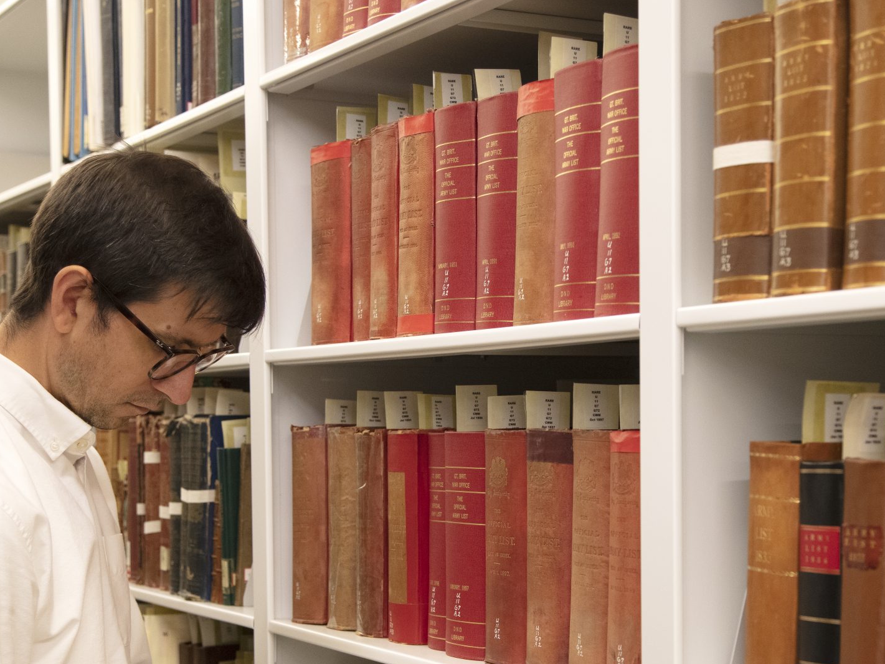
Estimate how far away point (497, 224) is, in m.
1.509
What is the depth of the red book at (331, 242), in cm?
181.6
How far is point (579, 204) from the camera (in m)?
1.367
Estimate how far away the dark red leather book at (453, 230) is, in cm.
156.4
